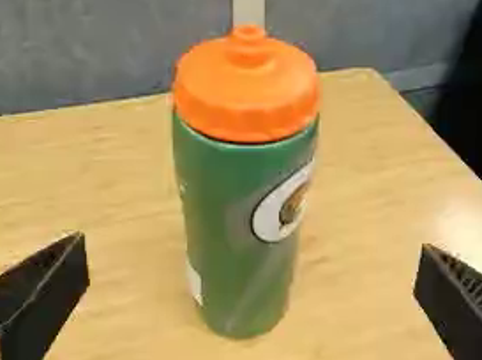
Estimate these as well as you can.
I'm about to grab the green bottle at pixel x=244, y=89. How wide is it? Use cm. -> approx. 6.7cm
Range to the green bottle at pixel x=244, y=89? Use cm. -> approx. 18.2cm
